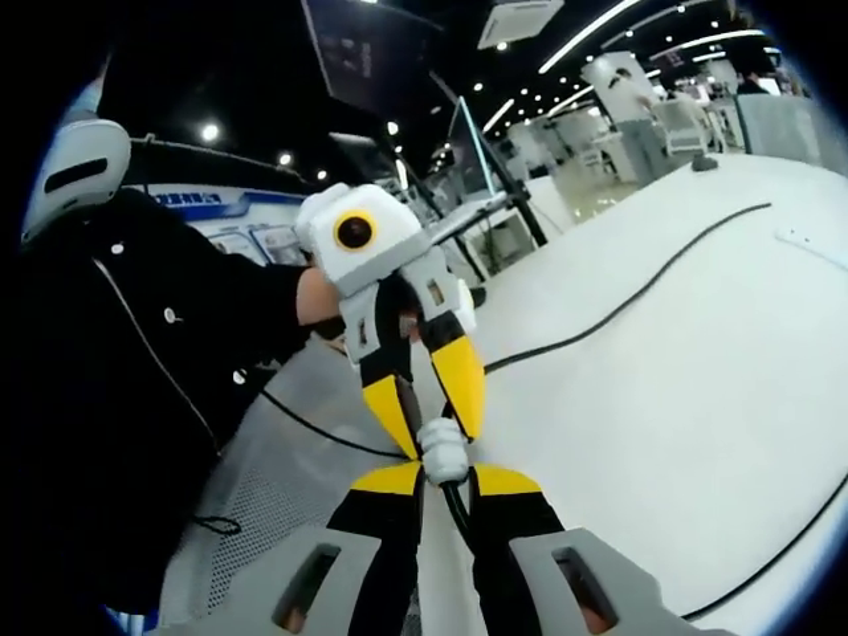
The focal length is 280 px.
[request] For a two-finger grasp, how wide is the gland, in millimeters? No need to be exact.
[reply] 20 millimeters
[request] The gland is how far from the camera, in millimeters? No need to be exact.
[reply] 109 millimeters
